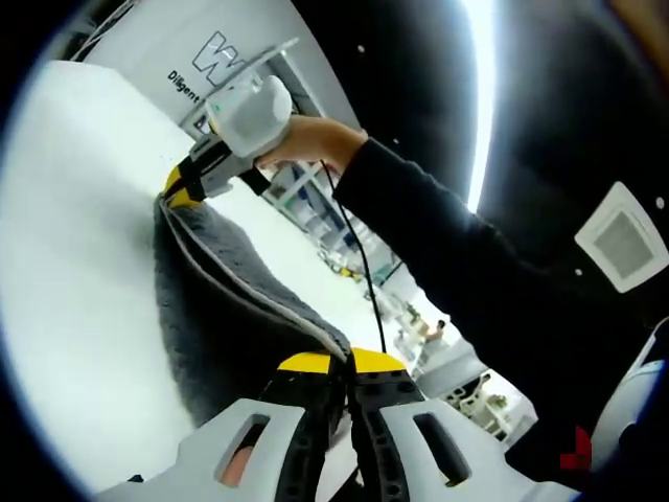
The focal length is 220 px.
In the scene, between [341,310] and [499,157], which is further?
[499,157]

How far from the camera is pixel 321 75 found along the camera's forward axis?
235.3 cm

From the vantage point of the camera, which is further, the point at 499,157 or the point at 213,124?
the point at 499,157

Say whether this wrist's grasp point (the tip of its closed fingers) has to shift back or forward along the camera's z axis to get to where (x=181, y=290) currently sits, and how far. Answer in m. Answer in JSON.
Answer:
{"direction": "forward", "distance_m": 0.034}

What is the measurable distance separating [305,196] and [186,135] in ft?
9.92

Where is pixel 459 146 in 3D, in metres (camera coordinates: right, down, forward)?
(1.603, -1.383, 2.423)

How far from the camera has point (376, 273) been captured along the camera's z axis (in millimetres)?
2243

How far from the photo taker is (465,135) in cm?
217.3

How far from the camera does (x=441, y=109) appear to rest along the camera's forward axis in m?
2.10

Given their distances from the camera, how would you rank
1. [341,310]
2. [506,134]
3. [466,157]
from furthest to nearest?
[466,157] → [506,134] → [341,310]

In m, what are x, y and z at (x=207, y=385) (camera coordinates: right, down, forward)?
(-0.085, 0.087, 0.106)

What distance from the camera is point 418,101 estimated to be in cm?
224.7

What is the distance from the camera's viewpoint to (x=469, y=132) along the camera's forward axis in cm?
207.7

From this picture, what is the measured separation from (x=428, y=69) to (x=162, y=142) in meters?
2.58

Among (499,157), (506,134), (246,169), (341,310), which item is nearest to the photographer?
(246,169)

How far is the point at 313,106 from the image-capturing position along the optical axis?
2.09 meters

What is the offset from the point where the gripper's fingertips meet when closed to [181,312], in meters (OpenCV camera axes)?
(-0.123, -0.002, 0.016)

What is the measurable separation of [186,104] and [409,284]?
232.80 inches

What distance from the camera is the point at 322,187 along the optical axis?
9.981 feet

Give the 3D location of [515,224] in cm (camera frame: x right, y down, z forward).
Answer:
(268.4, -40.2, 258.1)

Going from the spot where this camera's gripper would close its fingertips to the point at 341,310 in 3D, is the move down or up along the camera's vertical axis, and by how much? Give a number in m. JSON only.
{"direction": "down", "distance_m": 0.119}

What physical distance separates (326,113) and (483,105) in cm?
225.0

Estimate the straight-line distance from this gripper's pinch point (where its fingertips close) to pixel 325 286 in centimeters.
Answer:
59.7

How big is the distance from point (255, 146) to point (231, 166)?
0.05 metres

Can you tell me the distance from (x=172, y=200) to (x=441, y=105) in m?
2.87

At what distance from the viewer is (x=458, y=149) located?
2.47 metres

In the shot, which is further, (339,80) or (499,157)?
(339,80)
